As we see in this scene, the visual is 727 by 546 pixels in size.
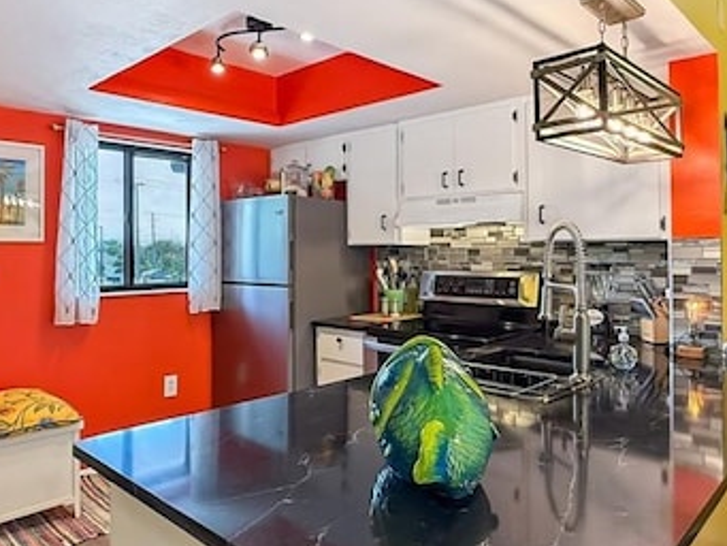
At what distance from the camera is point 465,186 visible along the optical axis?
319 centimetres

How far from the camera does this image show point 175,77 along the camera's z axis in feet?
9.92

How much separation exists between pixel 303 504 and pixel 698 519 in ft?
2.12

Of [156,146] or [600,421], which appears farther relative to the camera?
[156,146]

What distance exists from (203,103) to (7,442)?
1950 millimetres

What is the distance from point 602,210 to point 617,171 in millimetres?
179

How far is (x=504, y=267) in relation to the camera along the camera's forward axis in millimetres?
3452

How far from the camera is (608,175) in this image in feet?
9.00

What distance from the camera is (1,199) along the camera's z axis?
3003 mm

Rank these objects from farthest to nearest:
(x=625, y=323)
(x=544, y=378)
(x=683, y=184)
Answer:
(x=625, y=323) > (x=683, y=184) > (x=544, y=378)

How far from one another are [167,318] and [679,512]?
10.8 feet

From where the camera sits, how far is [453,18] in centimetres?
192

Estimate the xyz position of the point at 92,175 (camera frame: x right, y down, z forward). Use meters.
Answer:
(-1.55, -0.55, 3.24)

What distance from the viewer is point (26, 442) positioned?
106 inches

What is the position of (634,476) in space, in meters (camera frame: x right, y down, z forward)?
(0.51, 0.39, 1.18)

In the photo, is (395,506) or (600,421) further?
(600,421)

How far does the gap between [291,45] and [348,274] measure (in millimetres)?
1464

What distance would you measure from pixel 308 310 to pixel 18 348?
1.62 meters

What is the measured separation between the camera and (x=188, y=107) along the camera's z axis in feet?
10.2

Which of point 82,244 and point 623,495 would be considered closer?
point 623,495

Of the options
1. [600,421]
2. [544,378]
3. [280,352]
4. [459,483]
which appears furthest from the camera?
[280,352]

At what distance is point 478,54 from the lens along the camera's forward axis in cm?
230

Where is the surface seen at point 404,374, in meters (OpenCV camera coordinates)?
(0.07, 0.18, 1.05)
